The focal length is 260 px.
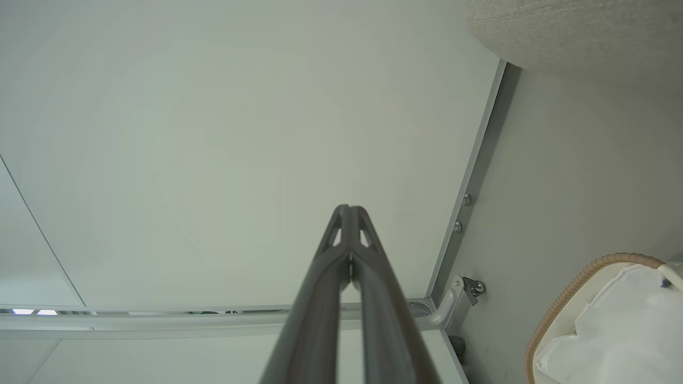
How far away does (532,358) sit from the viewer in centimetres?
39.4

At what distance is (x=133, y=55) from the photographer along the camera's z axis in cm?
50.3

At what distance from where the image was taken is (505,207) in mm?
661

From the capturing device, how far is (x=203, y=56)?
0.52 meters

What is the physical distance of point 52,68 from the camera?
1.606 ft

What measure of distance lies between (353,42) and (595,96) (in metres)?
0.45

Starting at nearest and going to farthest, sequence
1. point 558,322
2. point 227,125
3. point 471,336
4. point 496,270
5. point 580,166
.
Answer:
point 558,322
point 580,166
point 227,125
point 496,270
point 471,336

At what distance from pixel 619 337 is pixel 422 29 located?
0.61m

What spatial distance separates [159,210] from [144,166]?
0.12 metres

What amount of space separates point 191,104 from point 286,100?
0.21 metres

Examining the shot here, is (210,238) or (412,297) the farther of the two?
(412,297)

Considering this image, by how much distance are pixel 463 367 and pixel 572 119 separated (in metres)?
0.78

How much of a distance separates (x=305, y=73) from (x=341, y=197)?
1.045 feet

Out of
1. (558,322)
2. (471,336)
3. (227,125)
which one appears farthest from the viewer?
(471,336)

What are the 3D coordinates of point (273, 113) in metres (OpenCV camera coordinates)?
(-0.153, -0.176, 0.591)

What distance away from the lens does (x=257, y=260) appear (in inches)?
30.72

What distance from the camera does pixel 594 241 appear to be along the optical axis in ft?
1.44

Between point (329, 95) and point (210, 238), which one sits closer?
point (329, 95)

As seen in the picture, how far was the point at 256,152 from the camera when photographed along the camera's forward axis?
2.062ft

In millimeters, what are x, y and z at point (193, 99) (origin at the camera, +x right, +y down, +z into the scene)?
(-319, -199, 558)

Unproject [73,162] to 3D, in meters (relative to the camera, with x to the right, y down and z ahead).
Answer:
(-0.623, -0.067, 0.583)

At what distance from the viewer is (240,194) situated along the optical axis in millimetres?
675

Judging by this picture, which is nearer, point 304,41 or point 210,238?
point 304,41
